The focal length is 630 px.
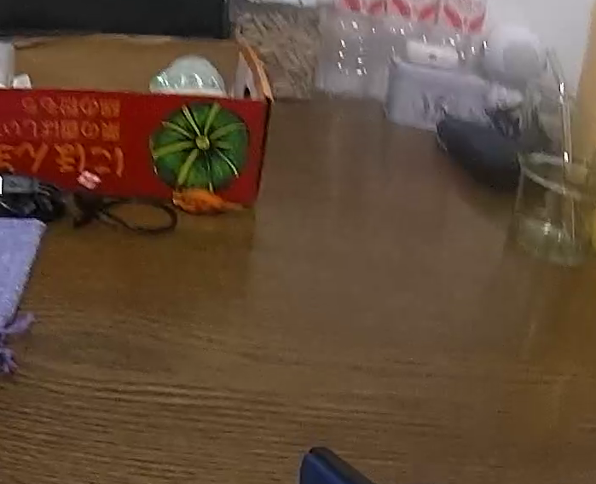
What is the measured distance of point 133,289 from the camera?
0.939ft

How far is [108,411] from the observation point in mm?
210

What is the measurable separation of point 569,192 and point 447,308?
0.486 feet

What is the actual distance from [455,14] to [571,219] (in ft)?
1.23

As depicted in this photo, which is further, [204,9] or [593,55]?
[204,9]

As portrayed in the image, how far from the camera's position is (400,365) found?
269mm

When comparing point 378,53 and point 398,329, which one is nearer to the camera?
point 398,329

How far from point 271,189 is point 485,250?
0.481ft

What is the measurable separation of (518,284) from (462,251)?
1.69 inches

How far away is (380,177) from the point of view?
1.582 feet

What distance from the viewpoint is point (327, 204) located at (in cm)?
41.8

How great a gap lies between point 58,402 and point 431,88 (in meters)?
0.53

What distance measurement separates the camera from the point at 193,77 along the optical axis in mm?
508

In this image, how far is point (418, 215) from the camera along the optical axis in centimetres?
42.7

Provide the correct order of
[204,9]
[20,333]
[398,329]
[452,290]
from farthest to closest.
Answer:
1. [204,9]
2. [452,290]
3. [398,329]
4. [20,333]

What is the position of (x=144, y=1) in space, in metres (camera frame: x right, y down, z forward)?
(-0.147, -0.251, 0.609)

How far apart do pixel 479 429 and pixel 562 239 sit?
0.21 metres

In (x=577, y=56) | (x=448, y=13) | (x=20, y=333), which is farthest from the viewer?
(x=577, y=56)

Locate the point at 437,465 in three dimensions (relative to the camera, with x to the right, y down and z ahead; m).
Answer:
(0.053, 0.078, 0.216)

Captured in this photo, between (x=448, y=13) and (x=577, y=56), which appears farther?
(x=577, y=56)

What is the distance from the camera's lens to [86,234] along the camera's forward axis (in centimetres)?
32.6

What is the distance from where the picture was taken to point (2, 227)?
12.14 inches

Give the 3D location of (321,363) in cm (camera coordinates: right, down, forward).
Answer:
(1.0, 5.0, 25.9)
